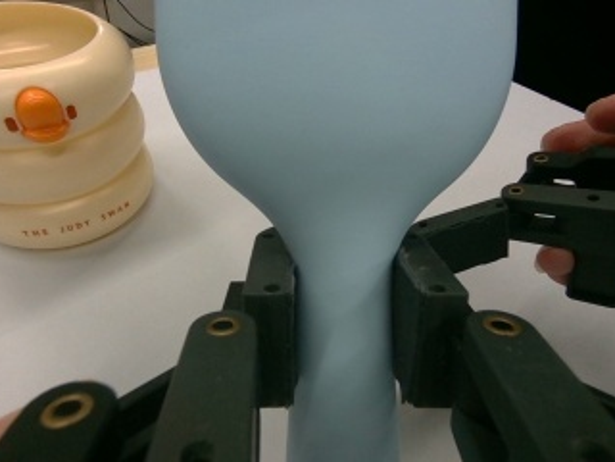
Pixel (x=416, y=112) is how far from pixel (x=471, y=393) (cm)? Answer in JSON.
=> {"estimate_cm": 4.9}
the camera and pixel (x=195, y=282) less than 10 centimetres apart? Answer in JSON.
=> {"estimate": false}
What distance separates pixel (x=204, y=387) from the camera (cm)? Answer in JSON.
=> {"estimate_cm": 5.5}
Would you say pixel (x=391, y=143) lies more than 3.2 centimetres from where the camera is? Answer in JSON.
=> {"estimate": true}
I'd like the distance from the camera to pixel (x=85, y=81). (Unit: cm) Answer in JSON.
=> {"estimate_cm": 17.9}
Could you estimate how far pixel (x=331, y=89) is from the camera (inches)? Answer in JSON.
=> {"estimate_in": 2.8}
